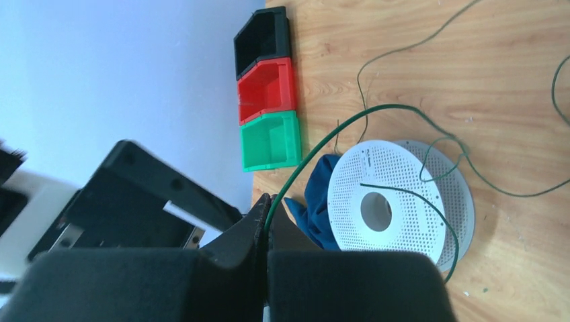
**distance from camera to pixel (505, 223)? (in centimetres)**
Roughly 32.4 centimetres

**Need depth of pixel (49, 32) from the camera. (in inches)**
Roughly 23.9 inches

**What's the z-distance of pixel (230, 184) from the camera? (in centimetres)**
Roughly 91.4 centimetres

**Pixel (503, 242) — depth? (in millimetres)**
Roughly 326 millimetres

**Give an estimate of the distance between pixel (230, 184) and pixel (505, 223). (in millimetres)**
Roughly 722 millimetres

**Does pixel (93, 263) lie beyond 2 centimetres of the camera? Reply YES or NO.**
YES

